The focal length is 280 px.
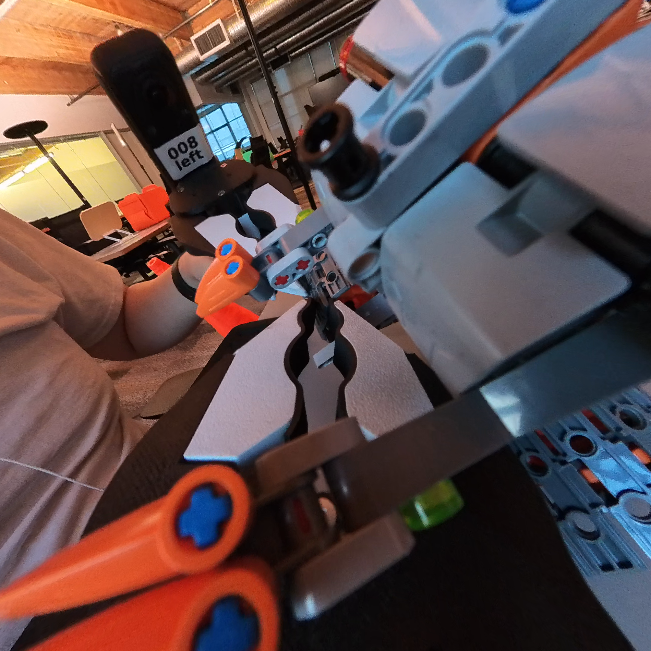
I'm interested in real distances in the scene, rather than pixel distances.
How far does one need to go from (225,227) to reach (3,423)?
0.222 meters

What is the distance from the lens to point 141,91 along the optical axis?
0.165 meters

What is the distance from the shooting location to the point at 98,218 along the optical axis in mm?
2358

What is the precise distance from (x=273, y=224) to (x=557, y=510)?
0.650 ft

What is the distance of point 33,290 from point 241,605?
344 mm

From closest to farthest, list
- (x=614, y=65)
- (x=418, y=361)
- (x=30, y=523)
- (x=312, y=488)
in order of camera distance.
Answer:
1. (x=614, y=65)
2. (x=312, y=488)
3. (x=418, y=361)
4. (x=30, y=523)

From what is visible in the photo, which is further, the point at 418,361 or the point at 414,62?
the point at 418,361

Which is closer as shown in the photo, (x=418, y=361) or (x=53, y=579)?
(x=53, y=579)

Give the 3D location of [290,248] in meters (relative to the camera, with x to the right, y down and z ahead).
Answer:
(-0.015, -0.034, 0.120)

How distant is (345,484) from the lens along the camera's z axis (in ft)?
0.147

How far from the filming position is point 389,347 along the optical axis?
0.324ft

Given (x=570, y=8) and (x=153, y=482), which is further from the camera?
(x=153, y=482)

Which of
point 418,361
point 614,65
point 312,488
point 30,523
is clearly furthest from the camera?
point 30,523

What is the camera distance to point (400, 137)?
42 mm

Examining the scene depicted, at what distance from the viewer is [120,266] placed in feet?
7.523

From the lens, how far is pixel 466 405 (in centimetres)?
4.7

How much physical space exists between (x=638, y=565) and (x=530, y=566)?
3.89 inches

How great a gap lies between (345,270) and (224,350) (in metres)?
0.267

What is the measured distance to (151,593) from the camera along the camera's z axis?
0.042 m

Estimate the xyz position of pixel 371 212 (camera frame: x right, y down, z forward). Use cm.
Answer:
(0.8, -2.0, 4.9)

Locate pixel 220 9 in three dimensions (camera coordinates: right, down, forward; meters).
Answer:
(-1.760, -5.324, 4.602)

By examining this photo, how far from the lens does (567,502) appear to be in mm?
94

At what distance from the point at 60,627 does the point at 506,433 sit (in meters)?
0.073
